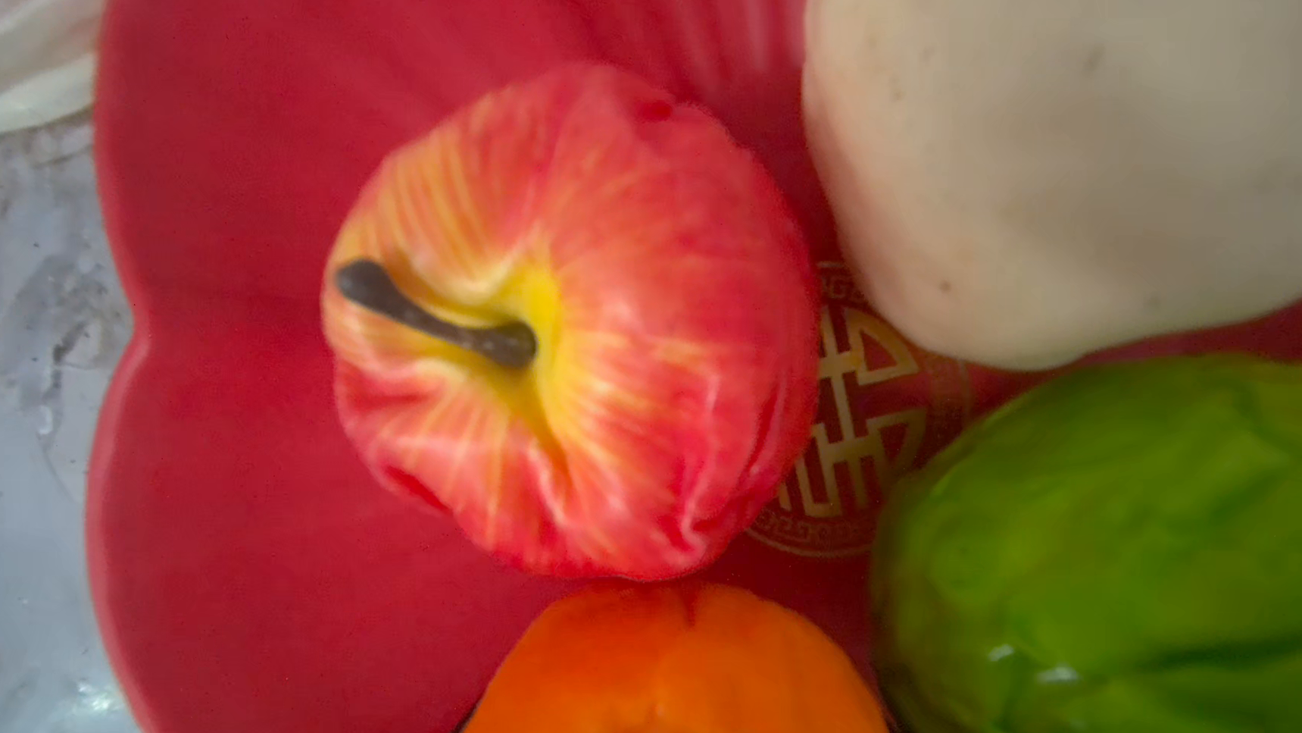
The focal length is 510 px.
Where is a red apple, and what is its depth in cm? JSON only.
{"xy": [573, 233], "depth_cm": 5.0}
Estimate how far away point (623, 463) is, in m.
0.054
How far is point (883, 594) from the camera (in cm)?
7.8
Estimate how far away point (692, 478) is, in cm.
5.4
